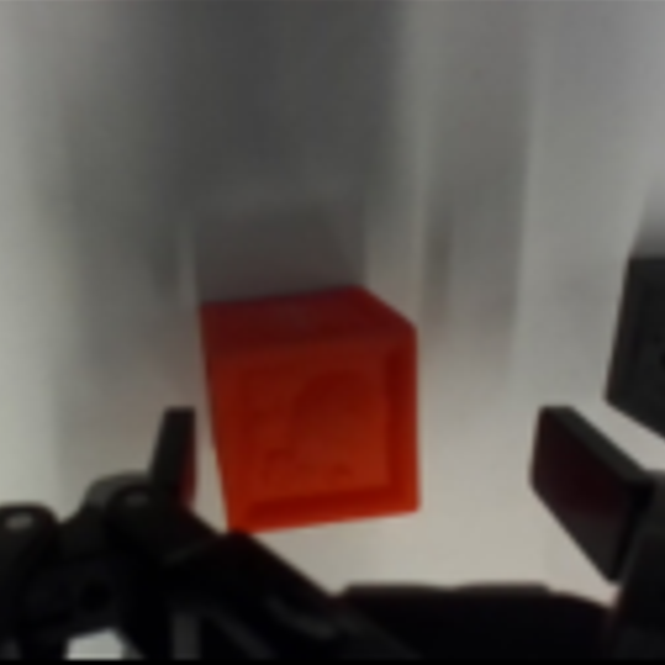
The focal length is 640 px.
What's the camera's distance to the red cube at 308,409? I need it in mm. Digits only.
173
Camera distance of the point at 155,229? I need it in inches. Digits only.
8
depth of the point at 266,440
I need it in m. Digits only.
0.17
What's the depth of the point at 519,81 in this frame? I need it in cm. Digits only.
21
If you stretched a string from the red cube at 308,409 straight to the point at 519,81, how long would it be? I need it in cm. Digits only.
13
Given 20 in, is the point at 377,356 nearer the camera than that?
yes
